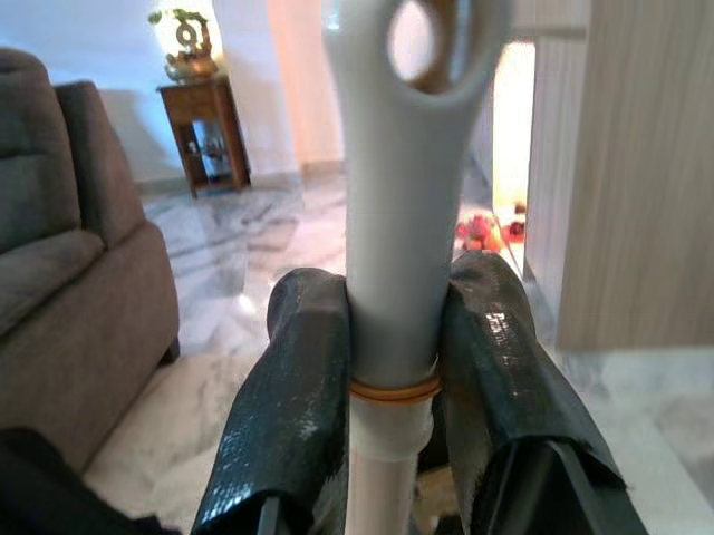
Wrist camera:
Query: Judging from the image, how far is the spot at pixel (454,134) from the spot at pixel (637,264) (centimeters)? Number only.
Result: 121.5
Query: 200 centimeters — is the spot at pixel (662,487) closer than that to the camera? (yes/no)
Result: Yes
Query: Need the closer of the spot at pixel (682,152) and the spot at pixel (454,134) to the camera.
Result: spot at pixel (454,134)
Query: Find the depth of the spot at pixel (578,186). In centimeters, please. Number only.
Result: 102.7
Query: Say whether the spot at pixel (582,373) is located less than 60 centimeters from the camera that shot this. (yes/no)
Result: No
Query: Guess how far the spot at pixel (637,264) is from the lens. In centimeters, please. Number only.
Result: 109.7
